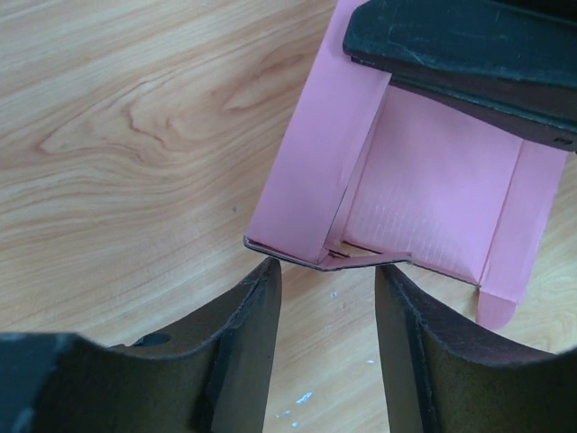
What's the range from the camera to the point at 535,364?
Around 3.7 centimeters.
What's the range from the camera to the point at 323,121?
Around 11.0 centimeters.
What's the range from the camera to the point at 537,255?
Around 20.4 centimeters.
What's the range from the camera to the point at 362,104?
Around 10.7 centimeters.
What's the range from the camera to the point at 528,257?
Around 19.4 centimeters.
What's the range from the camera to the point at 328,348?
Around 19.5 centimeters.
